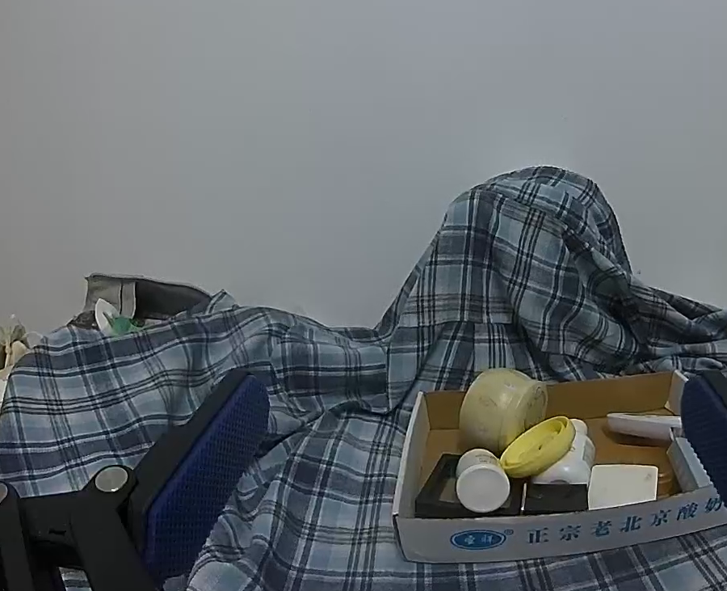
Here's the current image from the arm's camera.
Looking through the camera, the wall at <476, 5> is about 53.0 centimetres away.
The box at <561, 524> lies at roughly 24.8 centimetres from the camera.
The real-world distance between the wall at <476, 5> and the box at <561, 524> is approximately 57.0 centimetres.
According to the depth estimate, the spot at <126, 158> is 62.9 centimetres from the camera.
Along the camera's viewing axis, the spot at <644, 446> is 34.8 centimetres out.
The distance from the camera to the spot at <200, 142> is 61.2 centimetres.
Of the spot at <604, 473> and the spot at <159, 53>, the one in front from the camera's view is the spot at <604, 473>.
